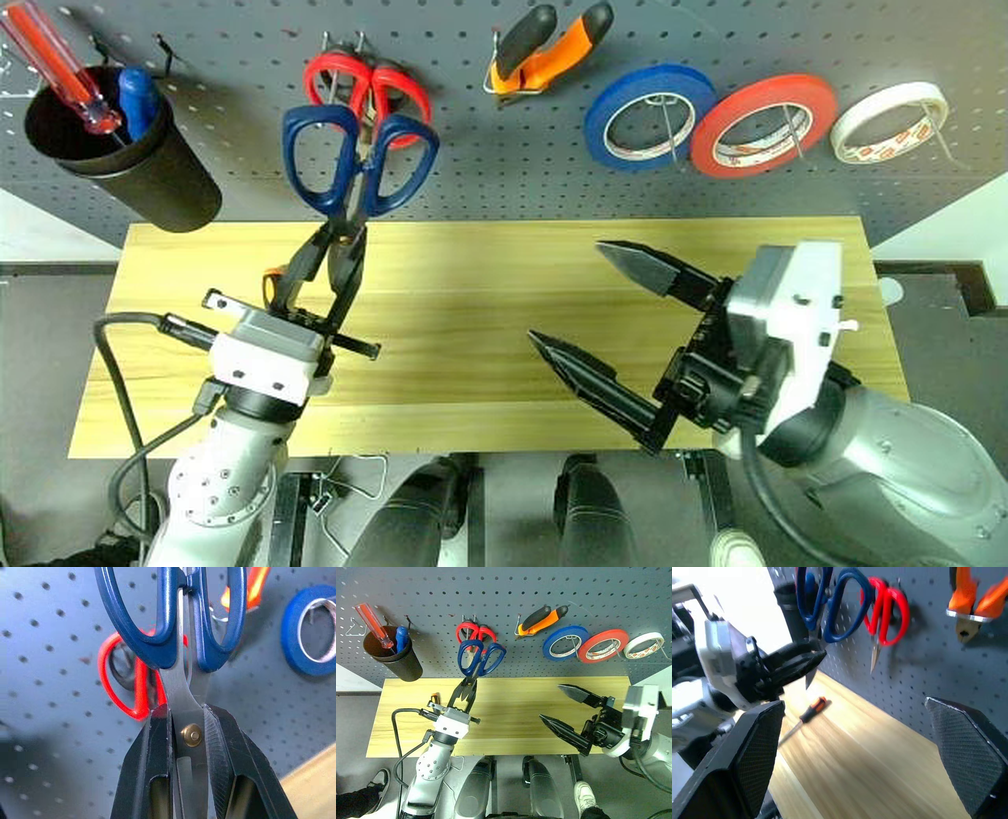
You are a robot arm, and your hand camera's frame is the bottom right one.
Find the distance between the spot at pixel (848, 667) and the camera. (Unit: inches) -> Approximately 21.1 inches.
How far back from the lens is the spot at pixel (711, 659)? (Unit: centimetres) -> Approximately 16.2 centimetres.
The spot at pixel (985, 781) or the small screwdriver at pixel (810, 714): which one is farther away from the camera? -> The small screwdriver at pixel (810, 714).
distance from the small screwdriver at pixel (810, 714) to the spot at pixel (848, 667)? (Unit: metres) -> Approximately 0.155 metres.
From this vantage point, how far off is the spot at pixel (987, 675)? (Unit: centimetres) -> Approximately 24.9 centimetres.
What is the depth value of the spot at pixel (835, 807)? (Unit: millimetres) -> Approximately 346 millimetres.
